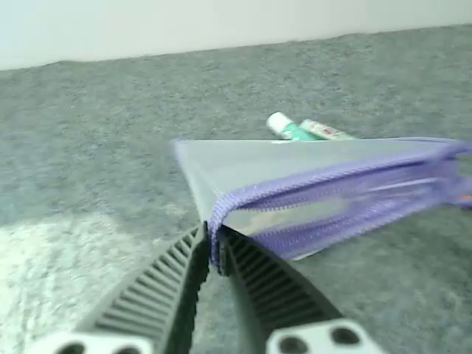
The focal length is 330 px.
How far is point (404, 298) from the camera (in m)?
0.243
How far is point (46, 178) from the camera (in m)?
0.309
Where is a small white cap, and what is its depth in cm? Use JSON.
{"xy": [277, 121], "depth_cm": 35.1}
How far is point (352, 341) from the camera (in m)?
0.072
